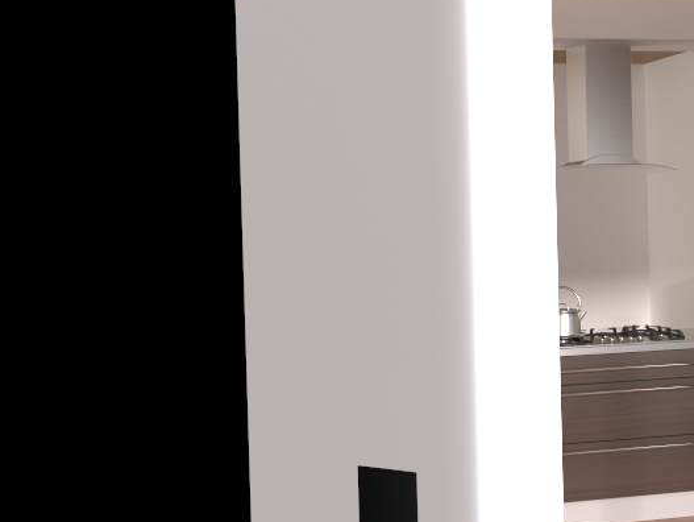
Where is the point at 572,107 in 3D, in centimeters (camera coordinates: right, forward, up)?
(117, 600, 80)

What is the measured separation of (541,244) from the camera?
2103 mm

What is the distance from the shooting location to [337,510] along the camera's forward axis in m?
2.01

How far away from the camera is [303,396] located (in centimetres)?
200

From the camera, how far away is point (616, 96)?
5.85 m

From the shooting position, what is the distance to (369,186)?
2.01 meters

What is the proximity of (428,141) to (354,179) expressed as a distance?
0.15 m

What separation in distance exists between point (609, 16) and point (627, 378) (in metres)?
1.80

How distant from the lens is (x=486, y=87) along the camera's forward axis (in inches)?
80.4

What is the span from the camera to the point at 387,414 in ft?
6.65

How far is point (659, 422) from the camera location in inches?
228

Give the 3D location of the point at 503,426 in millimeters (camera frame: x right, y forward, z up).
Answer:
(279, 2068, -293)

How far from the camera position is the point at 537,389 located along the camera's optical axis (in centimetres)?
211

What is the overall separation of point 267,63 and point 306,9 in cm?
11

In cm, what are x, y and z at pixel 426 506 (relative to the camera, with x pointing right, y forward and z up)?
(14, 204, -43)

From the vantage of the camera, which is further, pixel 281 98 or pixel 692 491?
pixel 692 491

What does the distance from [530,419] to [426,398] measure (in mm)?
208

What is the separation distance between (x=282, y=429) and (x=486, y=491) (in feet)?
1.26

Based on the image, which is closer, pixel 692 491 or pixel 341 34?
pixel 341 34

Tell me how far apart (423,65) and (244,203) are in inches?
15.5
